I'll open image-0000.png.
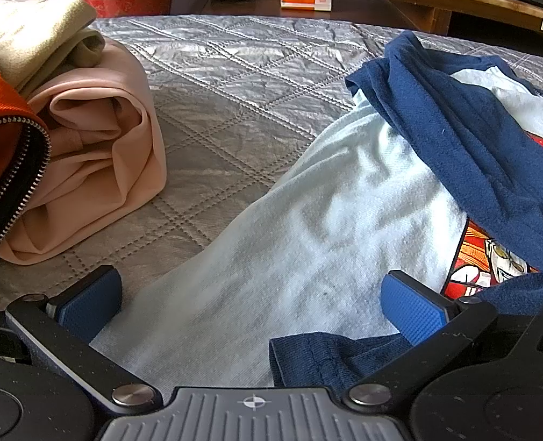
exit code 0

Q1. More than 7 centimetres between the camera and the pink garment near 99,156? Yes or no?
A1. Yes

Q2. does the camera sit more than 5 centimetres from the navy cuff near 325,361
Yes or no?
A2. Yes

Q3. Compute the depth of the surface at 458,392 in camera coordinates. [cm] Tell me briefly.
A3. It's roughly 5.9 centimetres from the lens.

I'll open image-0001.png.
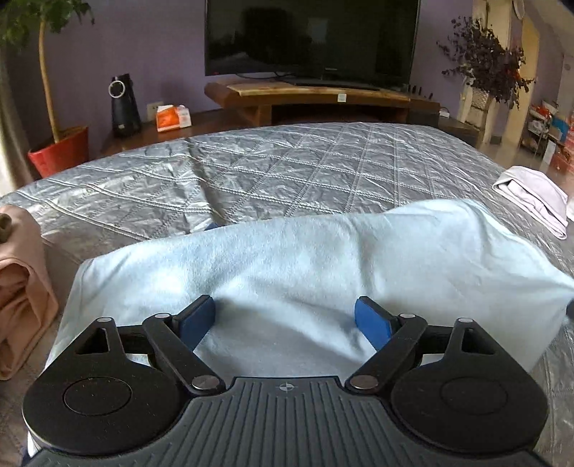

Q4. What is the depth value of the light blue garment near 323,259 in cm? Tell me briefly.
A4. The depth is 14.1 centimetres.

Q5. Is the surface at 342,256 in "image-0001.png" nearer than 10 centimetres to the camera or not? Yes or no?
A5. No

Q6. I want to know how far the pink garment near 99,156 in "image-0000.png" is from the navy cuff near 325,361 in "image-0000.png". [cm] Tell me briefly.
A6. Looks like 12.5 centimetres.

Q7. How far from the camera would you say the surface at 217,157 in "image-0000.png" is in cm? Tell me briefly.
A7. About 18.6 centimetres from the camera.

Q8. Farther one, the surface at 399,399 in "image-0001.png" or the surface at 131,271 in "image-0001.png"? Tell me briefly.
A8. That would be the surface at 131,271 in "image-0001.png".

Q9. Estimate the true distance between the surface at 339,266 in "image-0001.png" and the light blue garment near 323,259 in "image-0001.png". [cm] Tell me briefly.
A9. They're about 1.1 centimetres apart.

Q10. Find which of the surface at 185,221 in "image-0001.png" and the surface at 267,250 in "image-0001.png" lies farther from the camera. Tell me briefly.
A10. The surface at 185,221 in "image-0001.png" is further away.

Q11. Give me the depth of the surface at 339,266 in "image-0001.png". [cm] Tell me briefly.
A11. About 13.8 centimetres from the camera.

